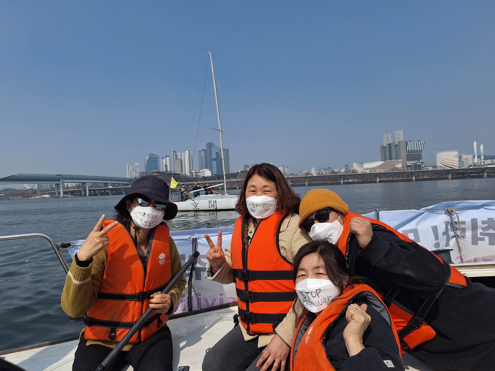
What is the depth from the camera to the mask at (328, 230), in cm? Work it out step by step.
Edge pixels: (308, 232), (342, 232)
True span across the view ≈ 13.5 cm
Span in the image = 342 - 308 = 34 px
Focal length ≈ 330 px
Depth = focal length * true span / span in the image = 330 * 13.5 / 34 = 131.0 cm
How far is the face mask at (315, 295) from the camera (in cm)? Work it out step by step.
Edge pixels: (301, 302), (332, 282)
True span across the view ≈ 11.9 cm
Span in the image = sqrt((332 - 301)^2 + (302 - 282)^2) = 37 px
Depth = focal length * true span / span in the image = 330 * 11.9 / 37 = 106.1 cm
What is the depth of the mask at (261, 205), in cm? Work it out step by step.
Edge pixels: (246, 205), (276, 205)
True span across the view ≈ 12.0 cm
Span in the image = 276 - 246 = 30 px
Depth = focal length * true span / span in the image = 330 * 12.0 / 30 = 132.0 cm
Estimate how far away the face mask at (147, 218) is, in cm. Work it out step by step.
Edge pixels: (130, 215), (164, 215)
True span across the view ≈ 13.4 cm
Span in the image = 164 - 130 = 34 px
Depth = focal length * true span / span in the image = 330 * 13.4 / 34 = 130.1 cm
